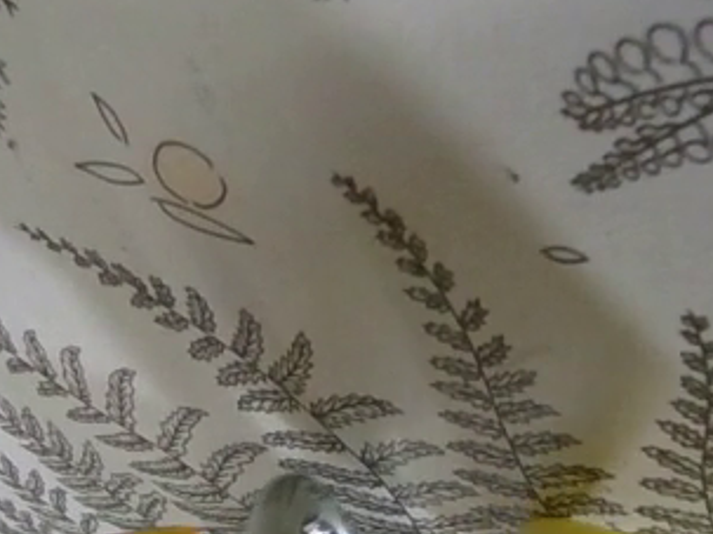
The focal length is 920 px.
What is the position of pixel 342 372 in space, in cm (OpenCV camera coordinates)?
(-0.1, 1.0, 9.0)

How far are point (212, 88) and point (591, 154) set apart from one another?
1.19 inches

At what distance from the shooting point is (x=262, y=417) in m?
0.102

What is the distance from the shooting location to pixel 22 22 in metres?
0.078

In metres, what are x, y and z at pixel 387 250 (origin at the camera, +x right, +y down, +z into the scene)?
(0.003, -0.001, 0.076)

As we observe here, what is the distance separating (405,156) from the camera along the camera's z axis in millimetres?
68

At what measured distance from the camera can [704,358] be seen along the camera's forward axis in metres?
0.068

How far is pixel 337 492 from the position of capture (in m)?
0.106

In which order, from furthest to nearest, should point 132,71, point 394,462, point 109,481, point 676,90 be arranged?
1. point 109,481
2. point 394,462
3. point 132,71
4. point 676,90

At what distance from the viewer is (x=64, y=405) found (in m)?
0.123

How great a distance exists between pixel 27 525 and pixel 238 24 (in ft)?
0.409

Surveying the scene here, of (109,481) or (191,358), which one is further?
(109,481)

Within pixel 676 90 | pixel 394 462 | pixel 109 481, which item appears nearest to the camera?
pixel 676 90

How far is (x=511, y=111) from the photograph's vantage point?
0.202 ft

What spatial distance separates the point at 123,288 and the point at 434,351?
0.118 ft

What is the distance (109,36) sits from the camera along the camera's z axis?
7.4 cm

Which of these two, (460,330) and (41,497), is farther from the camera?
(41,497)

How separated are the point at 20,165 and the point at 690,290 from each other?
6.5 centimetres

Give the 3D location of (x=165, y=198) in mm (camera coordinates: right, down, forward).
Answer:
(-18, -6, 84)

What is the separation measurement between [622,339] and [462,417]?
0.067 feet

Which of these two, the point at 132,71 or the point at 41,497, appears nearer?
the point at 132,71

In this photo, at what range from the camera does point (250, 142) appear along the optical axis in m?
0.075
